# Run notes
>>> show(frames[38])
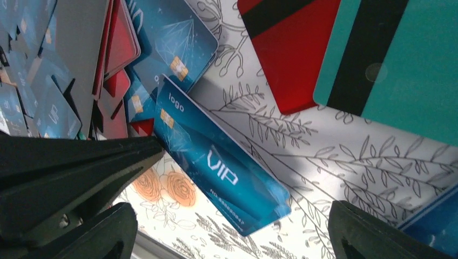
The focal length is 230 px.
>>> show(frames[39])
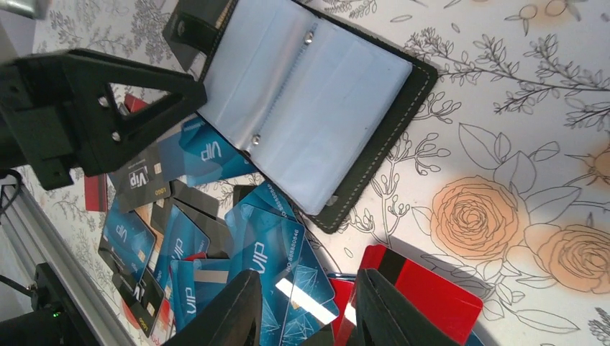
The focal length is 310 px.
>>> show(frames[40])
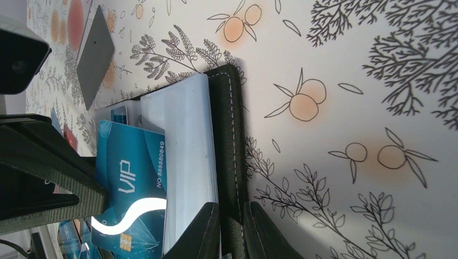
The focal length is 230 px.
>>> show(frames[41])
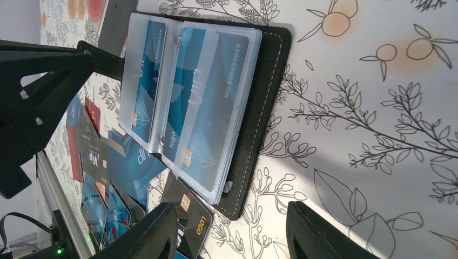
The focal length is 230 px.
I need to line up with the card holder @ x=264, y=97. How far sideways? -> right by 0.014 m
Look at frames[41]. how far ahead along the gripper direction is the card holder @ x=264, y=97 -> approx. 0.036 m
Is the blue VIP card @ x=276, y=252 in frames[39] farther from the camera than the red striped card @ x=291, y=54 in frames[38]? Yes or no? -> yes
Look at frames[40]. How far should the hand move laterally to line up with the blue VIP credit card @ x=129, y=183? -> left by 0.063 m
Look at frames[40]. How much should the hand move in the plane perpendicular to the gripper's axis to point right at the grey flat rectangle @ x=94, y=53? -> left by 0.130 m, up by 0.046 m
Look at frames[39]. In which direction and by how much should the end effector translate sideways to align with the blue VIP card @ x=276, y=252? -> left by 0.023 m
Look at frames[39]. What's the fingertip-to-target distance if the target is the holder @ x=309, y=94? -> approx. 0.117 m
